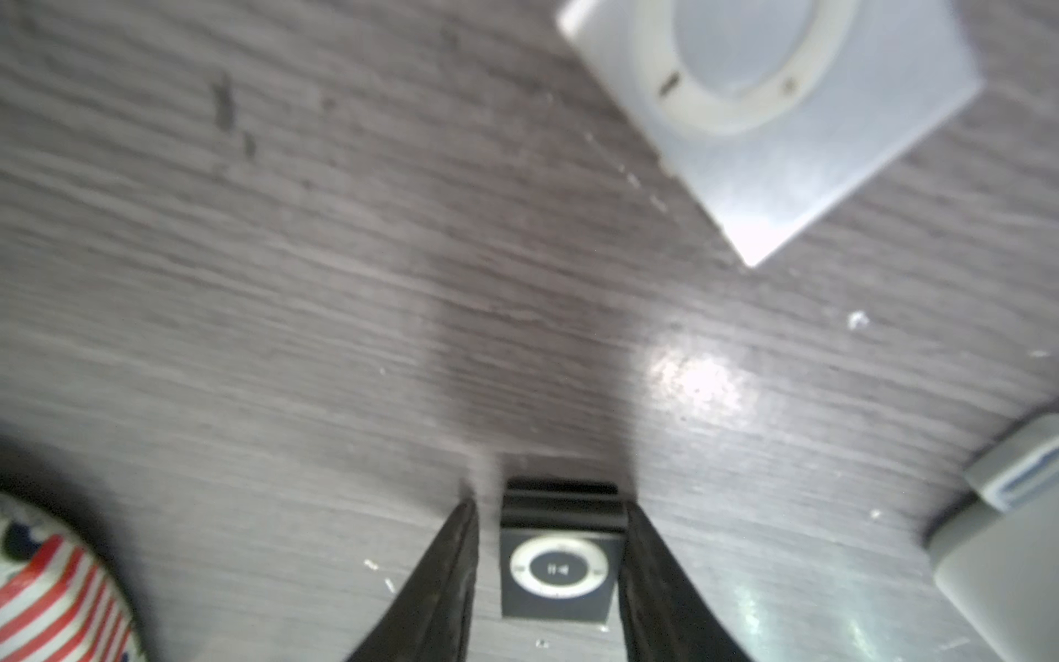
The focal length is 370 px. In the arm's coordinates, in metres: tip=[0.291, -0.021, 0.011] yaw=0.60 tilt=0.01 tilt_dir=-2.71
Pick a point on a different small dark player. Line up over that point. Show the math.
Different small dark player: at (558, 573)
Spot straight below the gripper: (539, 528)
Offset right in the image ≈ 0.005 m
Offset up in the image ≈ 0.000 m
Image right, in the arm's axes = (cos(yaw), sin(yaw)) = (cos(0.60), sin(0.60)) = (0.825, 0.565)
Image up, in the arm's axes = (-sin(yaw), cos(yaw)) = (-0.565, 0.825)
Move = offset right · image right + offset up · image up = 0.005 · (0.825, 0.565) + 0.000 · (-0.565, 0.825) = (0.004, 0.003) m
Target = tip + move = (0.291, -0.021) + (0.004, 0.003) = (0.295, -0.018) m
Length of the move = √(0.004² + 0.003²) = 0.005 m
Lined up before moving (within 0.02 m)? 0.005 < 0.02, so yes
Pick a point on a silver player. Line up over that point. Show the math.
Silver player: at (774, 126)
Spot straight below the gripper: (539, 528)
Offset right in the image ≈ 0.029 m
Offset up in the image ≈ 0.087 m
Image right, in the arm's axes = (cos(yaw), sin(yaw)) = (cos(0.60), sin(0.60)) = (0.825, 0.565)
Image up, in the arm's axes = (-sin(yaw), cos(yaw)) = (-0.565, 0.825)
Move = offset right · image right + offset up · image up = 0.029 · (0.825, 0.565) + 0.087 · (-0.565, 0.825) = (-0.025, 0.088) m
Target = tip + move = (0.291, -0.021) + (-0.025, 0.088) = (0.266, 0.067) m
Length of the move = √((-0.025)² + 0.088²) = 0.091 m
Lined up before moving (within 0.02 m)? 0.091 ≥ 0.02, so no
